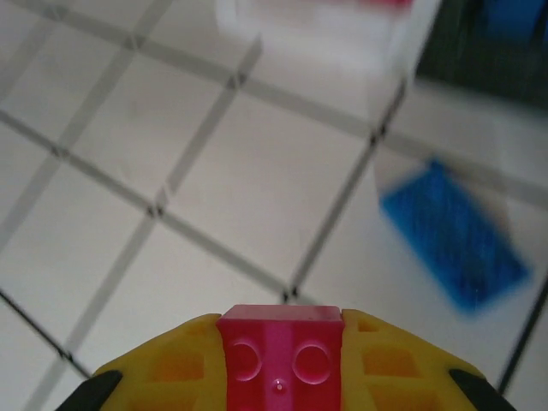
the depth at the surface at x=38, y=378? 20 centimeters
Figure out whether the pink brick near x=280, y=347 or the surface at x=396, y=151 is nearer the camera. the pink brick near x=280, y=347
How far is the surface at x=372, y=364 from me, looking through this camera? 7 centimeters
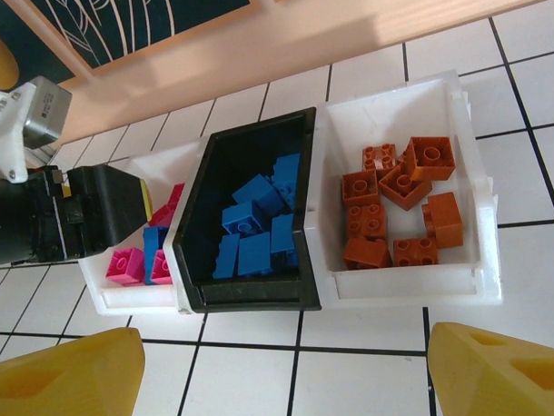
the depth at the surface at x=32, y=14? 54 centimeters
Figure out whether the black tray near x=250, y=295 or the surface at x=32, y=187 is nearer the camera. the surface at x=32, y=187
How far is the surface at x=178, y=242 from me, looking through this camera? 30 centimeters
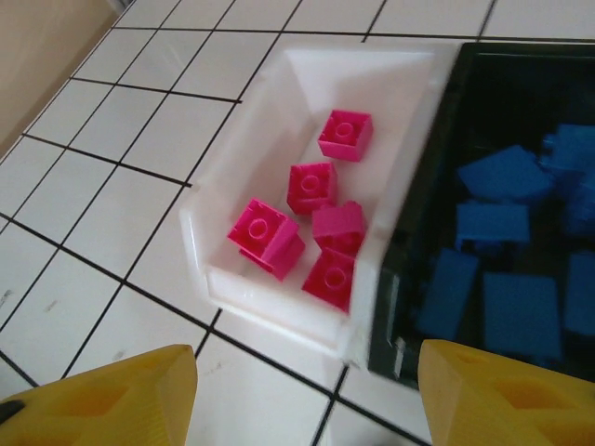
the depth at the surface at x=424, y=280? 19 centimeters
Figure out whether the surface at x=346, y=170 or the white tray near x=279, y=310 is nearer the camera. the white tray near x=279, y=310
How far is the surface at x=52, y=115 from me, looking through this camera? 47 centimeters
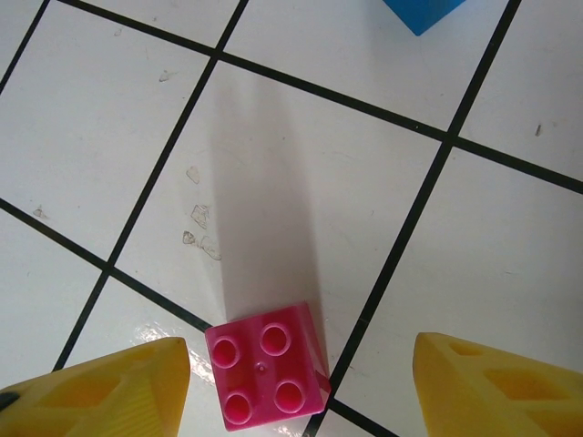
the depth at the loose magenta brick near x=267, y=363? 11 centimeters
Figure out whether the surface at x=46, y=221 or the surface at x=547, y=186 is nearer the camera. the surface at x=547, y=186
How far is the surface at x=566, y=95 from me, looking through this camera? 12 centimeters
